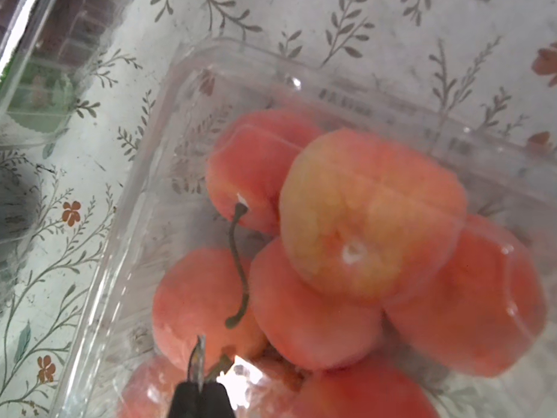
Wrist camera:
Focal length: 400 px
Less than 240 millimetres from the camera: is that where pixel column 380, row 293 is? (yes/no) Yes.
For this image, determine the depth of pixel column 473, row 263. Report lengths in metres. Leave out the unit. 0.123
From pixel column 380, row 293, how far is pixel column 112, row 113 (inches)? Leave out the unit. 6.3
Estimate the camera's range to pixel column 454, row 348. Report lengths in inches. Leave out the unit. 5.0
